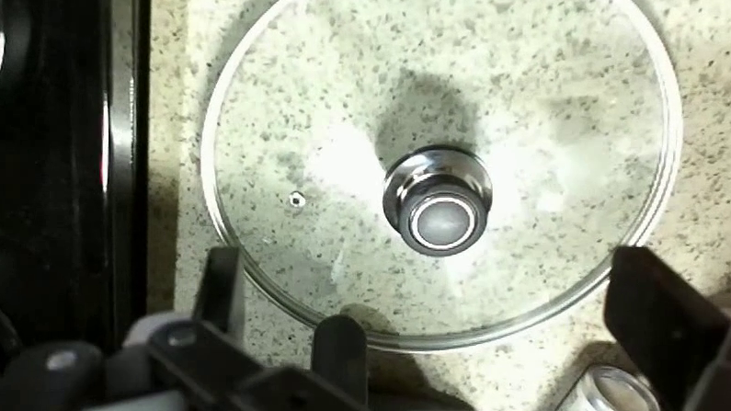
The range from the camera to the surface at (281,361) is 48 centimeters.
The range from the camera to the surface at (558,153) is 39 centimeters.
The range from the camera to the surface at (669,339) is 14 centimeters.
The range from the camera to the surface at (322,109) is 38 centimeters.
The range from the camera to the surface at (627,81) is 37 centimeters.
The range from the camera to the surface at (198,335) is 11 centimeters.
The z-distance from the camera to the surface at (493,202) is 41 centimeters.
